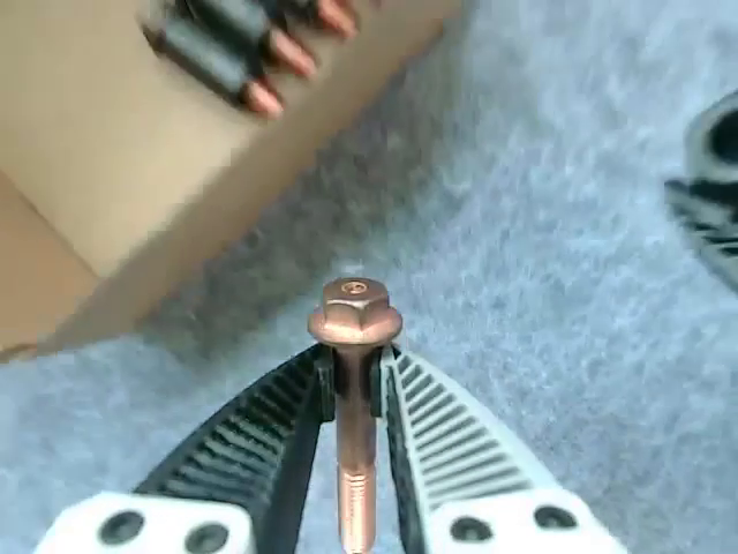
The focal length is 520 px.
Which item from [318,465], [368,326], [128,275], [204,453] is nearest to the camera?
[204,453]

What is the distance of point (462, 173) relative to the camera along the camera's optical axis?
185mm

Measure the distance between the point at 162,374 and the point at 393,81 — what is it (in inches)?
5.72

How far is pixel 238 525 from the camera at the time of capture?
7.0 centimetres

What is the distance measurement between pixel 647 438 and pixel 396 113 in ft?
0.479

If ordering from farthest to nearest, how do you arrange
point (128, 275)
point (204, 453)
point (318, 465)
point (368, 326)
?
point (318, 465)
point (128, 275)
point (368, 326)
point (204, 453)

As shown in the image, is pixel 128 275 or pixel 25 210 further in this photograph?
pixel 25 210

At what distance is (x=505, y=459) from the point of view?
85 millimetres

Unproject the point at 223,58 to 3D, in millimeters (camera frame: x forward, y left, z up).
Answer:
(173, 48, 72)

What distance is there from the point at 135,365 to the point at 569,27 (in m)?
0.205

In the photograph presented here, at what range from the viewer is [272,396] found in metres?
0.103

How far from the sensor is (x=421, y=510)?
7.7cm

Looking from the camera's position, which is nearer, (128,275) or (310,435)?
(310,435)

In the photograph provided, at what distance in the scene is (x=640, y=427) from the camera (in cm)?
18.5

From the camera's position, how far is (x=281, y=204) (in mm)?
196

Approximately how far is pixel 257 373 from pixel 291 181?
76 millimetres

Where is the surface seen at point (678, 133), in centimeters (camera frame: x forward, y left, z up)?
(17.4, -10.3, 4.8)

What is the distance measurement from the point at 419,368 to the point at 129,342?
0.484 feet

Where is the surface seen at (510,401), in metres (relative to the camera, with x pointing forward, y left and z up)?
(0.191, -0.052, -0.046)

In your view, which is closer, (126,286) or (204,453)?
(204,453)

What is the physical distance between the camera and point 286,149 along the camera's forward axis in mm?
159

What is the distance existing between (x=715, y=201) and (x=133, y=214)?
0.616ft

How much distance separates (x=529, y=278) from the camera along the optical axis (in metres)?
0.186
